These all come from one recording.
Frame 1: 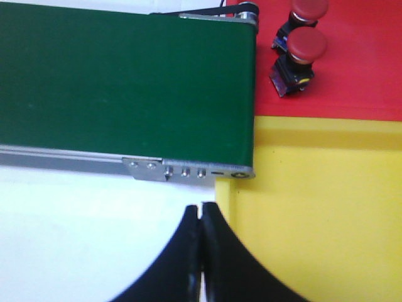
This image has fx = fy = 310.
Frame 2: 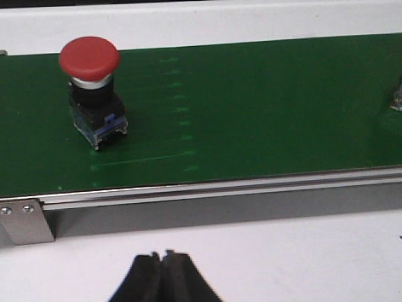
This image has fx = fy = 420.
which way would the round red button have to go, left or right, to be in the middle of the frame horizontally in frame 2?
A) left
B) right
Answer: B)
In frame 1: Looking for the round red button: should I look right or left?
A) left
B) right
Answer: B)
